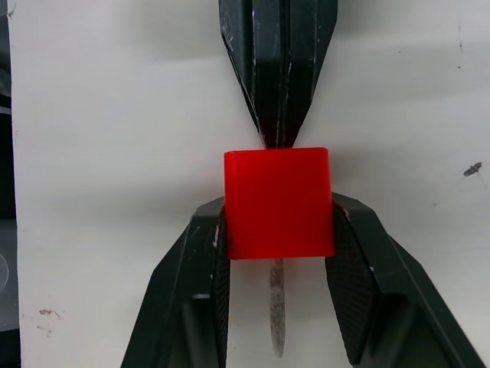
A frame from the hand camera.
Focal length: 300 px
To pick up the red block, how wide is it across (m)?

That'd be about 0.028 meters.

Please tell me the depth of the red block as seen from the camera. Use m.

0.079 meters or so.

